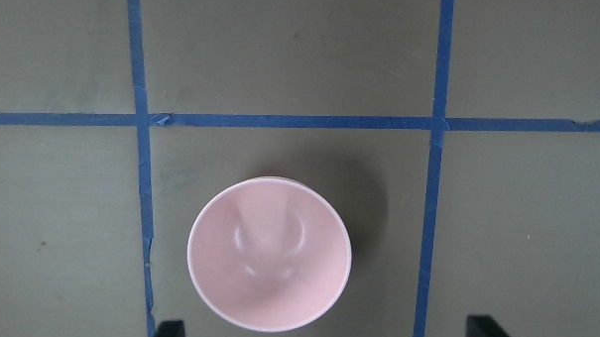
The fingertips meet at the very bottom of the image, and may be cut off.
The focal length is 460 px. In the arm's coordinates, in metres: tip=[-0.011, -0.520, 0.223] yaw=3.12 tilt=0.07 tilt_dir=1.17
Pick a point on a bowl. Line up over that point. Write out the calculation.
Bowl: at (270, 245)
Going straight down, the gripper lands at: (312, 199)
Offset right in the picture ~ -0.035 m
Offset up in the picture ~ -0.047 m
Picture right, in the arm's axes = (cos(yaw), sin(yaw)) = (cos(3.12), sin(3.12)) = (-1.000, 0.022)
Picture up, in the arm's axes = (-sin(yaw), cos(yaw)) = (-0.022, -1.000)
Move = offset right * picture right + offset up * picture up = -0.035 * (-1.000, 0.022) + (-0.047) * (-0.022, -1.000) = (0.036, 0.046) m
Goal = tip + move = (-0.011, -0.520) + (0.036, 0.046) = (0.025, -0.474) m
Distance to move = sqrt(0.036**2 + 0.046**2) = 0.058 m
Already lined up (within 0.02 m)? 0.058 >= 0.02, so no
